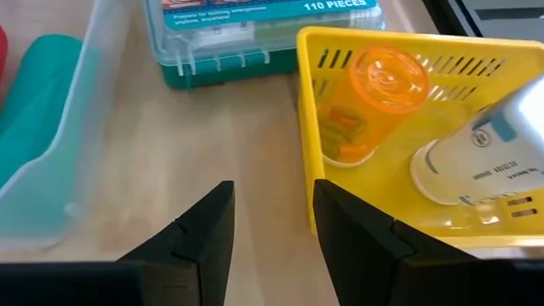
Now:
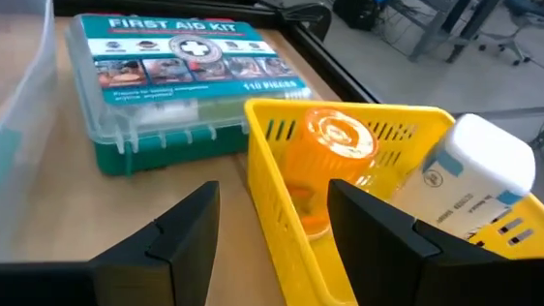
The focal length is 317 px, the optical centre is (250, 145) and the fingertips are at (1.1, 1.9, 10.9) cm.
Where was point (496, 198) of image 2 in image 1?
[540, 172]
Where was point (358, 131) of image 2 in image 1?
[413, 77]
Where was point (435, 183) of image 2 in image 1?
[481, 143]
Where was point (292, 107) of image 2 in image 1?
[350, 38]
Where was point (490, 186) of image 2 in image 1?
[538, 159]
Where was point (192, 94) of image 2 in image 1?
[248, 17]
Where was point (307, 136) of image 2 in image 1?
[352, 77]
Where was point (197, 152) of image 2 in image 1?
[253, 72]
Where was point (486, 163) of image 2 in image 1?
out of view
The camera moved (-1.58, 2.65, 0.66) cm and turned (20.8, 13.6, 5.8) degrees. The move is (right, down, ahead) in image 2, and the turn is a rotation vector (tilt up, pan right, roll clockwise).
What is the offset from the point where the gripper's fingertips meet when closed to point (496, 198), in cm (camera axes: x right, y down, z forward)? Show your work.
Same point in image 1: (540, 172)
Lens distortion: small
With the camera's turn undone = (540, 172) rotated by (-20.8, -13.6, -5.8) degrees = (447, 257)
Shift in y = 257 - 198 = 59 px
Pixels from centre = 257 - 145 = 112 px
Depth = (focal length * move down - pixels from centre * move ahead) / shift = (317 * 2.65 - 112 * 0.66) / 59 = (840.05 - 73.92) / 59 = 766.13 / 59 = 13.0 cm
Right of the camera ≈ 10.3 cm
Down from the camera ≈ 2.2 cm
From the fingertips = (right, down, depth) - fingertips = (10.3, 2.2, 13.0) - (1.1, 1.9, 10.9) = (9.2, 0.3, 2.1) cm
Between the fingers? no
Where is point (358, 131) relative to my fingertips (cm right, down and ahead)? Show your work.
Same point in image 1: (413, 77)
Lens distortion: small
With the camera's turn undone = (413, 77) rotated by (-20.8, -13.6, -5.8) degrees = (323, 184)
Shift in y = 184 - 131 = 53 px
Pixels from centre = 184 - 145 = 39 px
Depth = (focal length * move down - pixels from centre * move ahead) / shift = (317 * 2.65 - 39 * 0.66) / 53 = (840.05 - 25.74) / 53 = 814.31 / 53 = 15.4 cm
Right of the camera = (x - centre x) * depth / focal length = (358 - 250) * 15.4 / 317 = 5.2 cm
Down from the camera = (y - centre y) * depth / focal length = (131 - 145) * 15.4 / 317 = -0.7 cm
From the fingertips = (right, down, depth) - fingertips = (5.2, -0.7, 15.4) - (1.1, 1.9, 10.9) = (4.1, -2.6, 4.5) cm
Between the fingers? no
